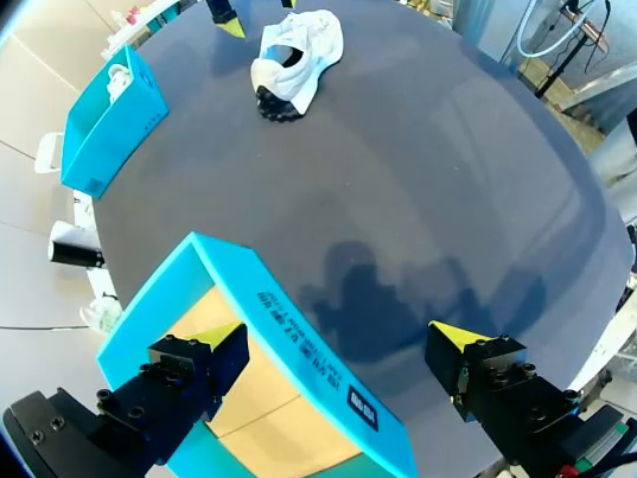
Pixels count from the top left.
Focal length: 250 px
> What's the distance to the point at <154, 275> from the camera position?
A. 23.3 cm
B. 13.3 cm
A
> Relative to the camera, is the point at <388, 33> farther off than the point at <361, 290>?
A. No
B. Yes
B
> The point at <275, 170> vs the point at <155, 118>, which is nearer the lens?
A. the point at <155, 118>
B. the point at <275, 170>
B
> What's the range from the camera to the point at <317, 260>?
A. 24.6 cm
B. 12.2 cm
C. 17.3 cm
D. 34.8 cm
D
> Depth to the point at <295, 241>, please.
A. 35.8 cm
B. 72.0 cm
A
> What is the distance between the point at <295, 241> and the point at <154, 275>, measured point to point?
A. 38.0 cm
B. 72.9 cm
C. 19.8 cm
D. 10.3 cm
C
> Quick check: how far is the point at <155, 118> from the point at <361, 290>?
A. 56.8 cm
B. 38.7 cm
A
